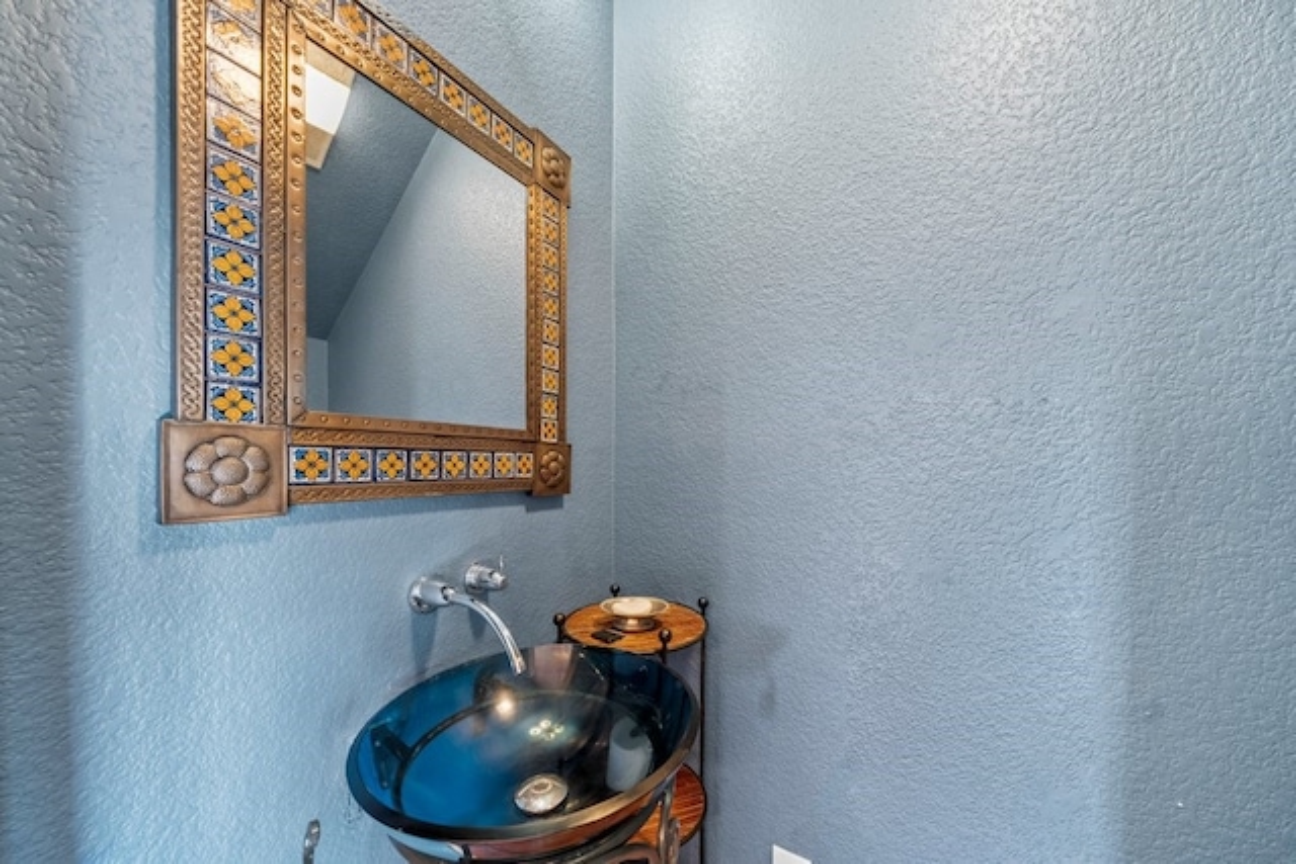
**Question:** What depth does the camera see the round wooden shelf located at x=642, y=640 at? (in centimeters) Leave out the unit.
**Answer:** 86.5

**Question:** camera to the mirror glass located at x=408, y=264 distance pls
(in centimeters) Leave out the unit.
**Answer:** 77.9

**Question:** How much distance separates the camera from the chrome faucet spout located at x=450, y=595? (in centimeters) Leave out the unit.
**Answer:** 75.5

**Question:** How far does the spot at pixel x=543, y=690 lie from the point of view of this shot? (in centimeters) Leave out the unit.
**Answer:** 80.9

**Question:** how far away is the spot at pixel x=1185, y=191 from the camera in this shot
(in centimeters) Leave out the unit.
**Answer:** 69.9

**Question:** What's the distance to the spot at pixel x=1216, y=152 from the camera position? (in centimeters) Leave out the unit.
**Answer:** 68.6

